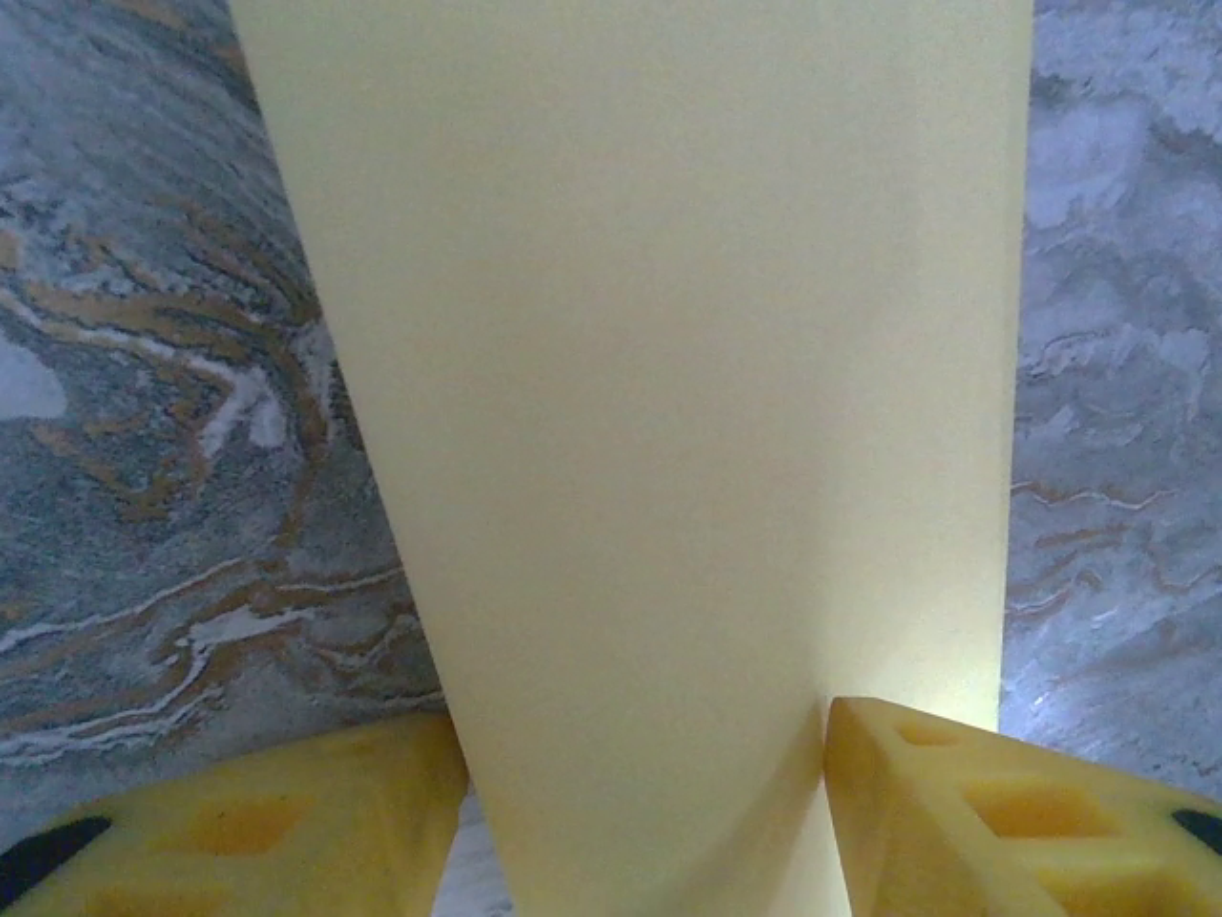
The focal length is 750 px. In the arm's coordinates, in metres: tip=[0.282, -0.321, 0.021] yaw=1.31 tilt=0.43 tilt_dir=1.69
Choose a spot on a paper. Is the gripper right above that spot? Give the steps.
Paper: pixel (652, 383)
Spot straight below the gripper: (631, 741)
Gap right in the picture ≈ -0.001 m
Gap up in the picture ≈ 0.046 m
Picture right, in the arm's axes = (cos(yaw), sin(yaw)) = (cos(1.31), sin(1.31)) = (0.258, 0.966)
Picture up, in the arm's axes = (-sin(yaw), cos(yaw)) = (-0.966, 0.258)
Move = gap right × picture right + gap up × picture up = -0.001 × (0.258, 0.966) + 0.046 × (-0.966, 0.258) = (-0.045, 0.011) m
Goal = tip + move = (0.282, -0.321) + (-0.045, 0.011) = (0.237, -0.310) m
Distance to move = √((-0.045)² + 0.011²) = 0.046 m
Lined up (within 0.02 m)? 0.046 ≥ 0.02, so no
